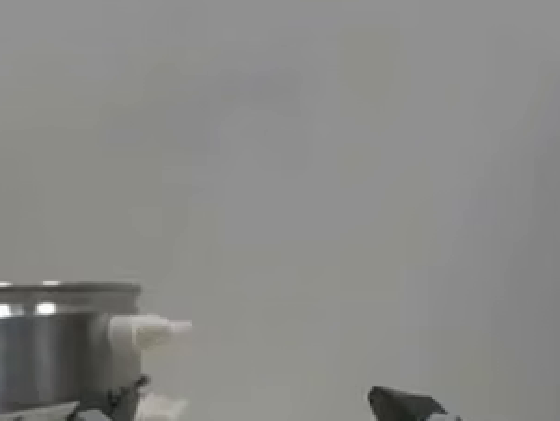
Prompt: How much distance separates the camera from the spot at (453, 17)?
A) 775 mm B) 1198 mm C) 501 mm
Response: A)

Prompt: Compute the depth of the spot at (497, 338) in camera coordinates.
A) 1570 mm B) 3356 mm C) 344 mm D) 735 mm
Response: D)

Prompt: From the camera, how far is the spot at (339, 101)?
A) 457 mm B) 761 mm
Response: B)

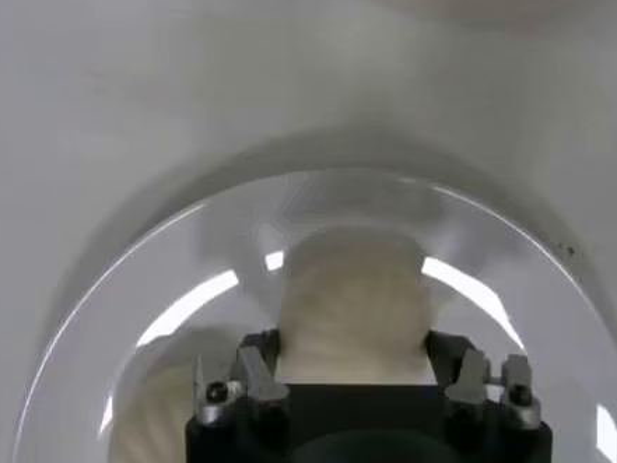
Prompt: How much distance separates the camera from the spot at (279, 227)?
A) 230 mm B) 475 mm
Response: A)

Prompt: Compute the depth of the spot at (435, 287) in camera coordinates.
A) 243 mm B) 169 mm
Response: A)

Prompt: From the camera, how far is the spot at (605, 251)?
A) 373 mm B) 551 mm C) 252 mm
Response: C)

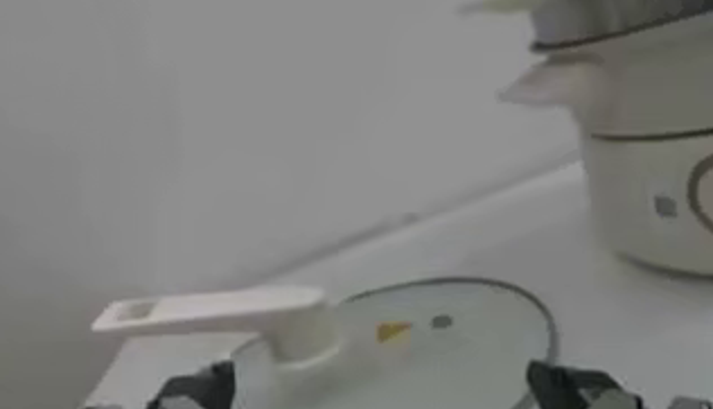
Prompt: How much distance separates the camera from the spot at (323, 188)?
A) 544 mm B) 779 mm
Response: B)

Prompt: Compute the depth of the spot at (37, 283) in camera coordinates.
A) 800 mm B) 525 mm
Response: A)

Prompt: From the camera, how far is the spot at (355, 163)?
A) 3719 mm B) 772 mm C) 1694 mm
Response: B)

